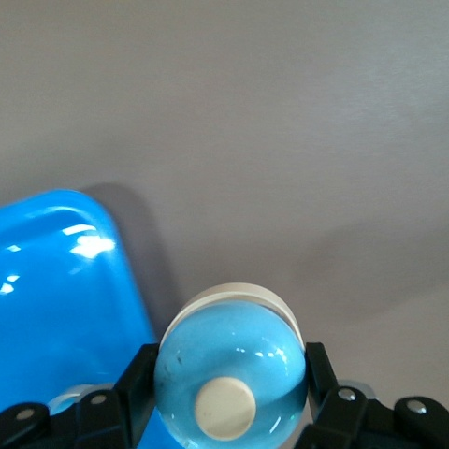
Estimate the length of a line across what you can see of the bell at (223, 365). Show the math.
Actual span ≈ 5.4 cm
Edges: (155, 365), (305, 365)
Span in pixels = 305 - 155 = 150 px
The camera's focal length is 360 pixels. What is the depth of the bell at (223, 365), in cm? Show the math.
Depth = focal length * actual span / span in pixels = 360 * 5.4 / 150 = 13.0 cm
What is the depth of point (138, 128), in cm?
26.1
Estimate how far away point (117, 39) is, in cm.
25.6
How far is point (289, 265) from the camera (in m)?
0.261
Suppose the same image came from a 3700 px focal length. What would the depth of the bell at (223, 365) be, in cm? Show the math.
Depth = focal length * actual span / span in pixels = 3700 * 5.4 / 150 = 133.2 cm
